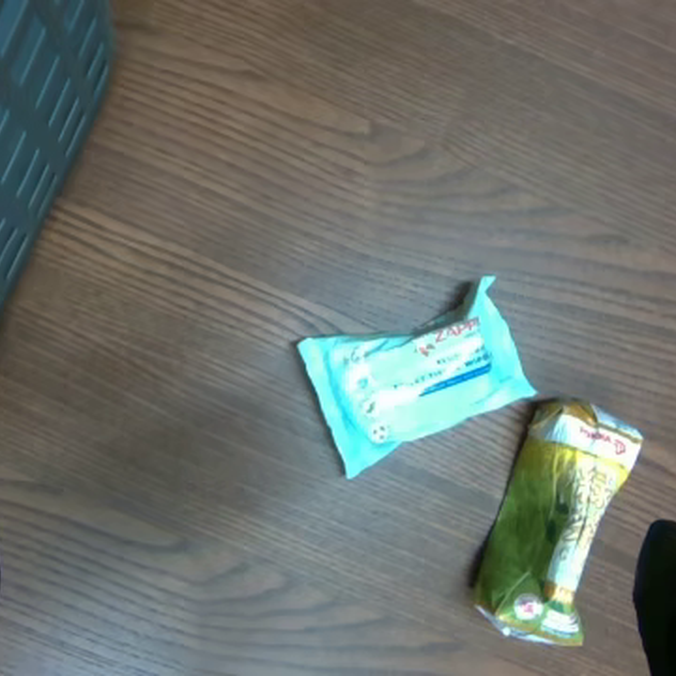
the teal packet sideways distance from gripper ... right: 55 millimetres
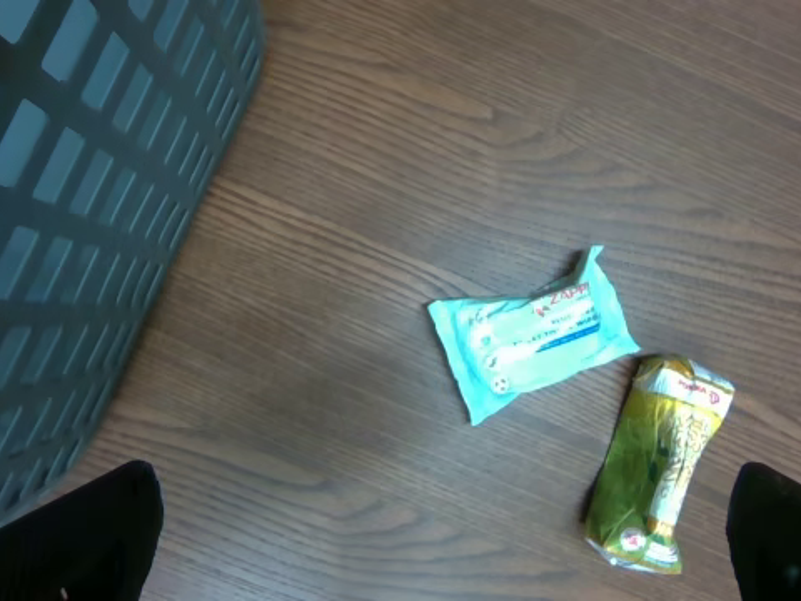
the green snack packet at pixel 680,398 sideways distance from gripper ... right: 154 millimetres
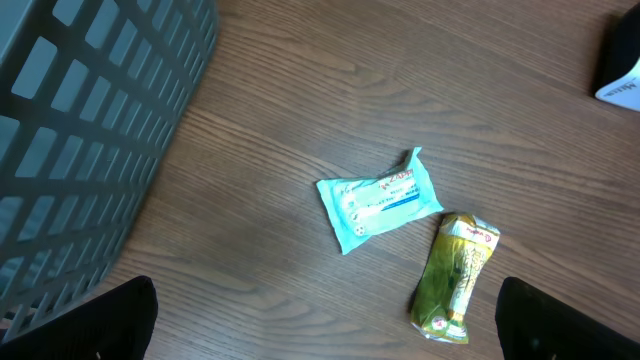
the teal packet sideways distance from gripper ... right: 55 millimetres
